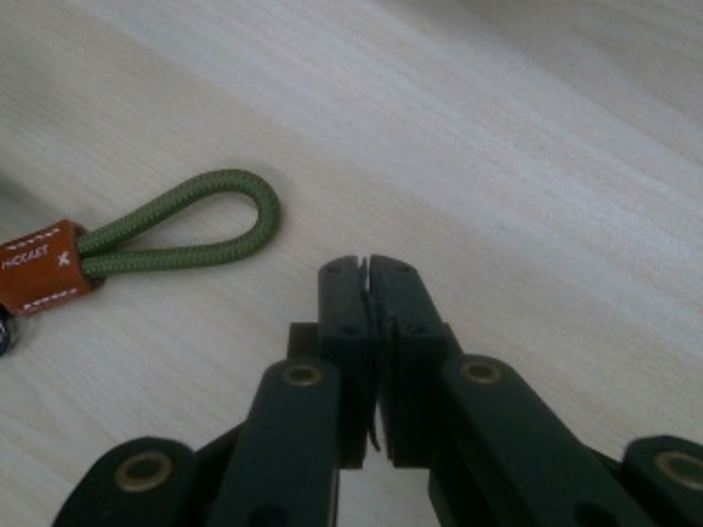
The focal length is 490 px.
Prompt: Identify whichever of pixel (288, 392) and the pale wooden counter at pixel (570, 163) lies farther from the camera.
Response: pale wooden counter at pixel (570, 163)

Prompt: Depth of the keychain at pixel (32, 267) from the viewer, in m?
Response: 0.15

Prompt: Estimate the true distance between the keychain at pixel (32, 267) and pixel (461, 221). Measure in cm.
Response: 13

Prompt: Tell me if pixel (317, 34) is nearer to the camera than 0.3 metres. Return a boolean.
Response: true

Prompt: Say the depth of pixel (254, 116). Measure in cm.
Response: 15

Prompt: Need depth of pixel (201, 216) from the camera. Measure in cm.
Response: 15

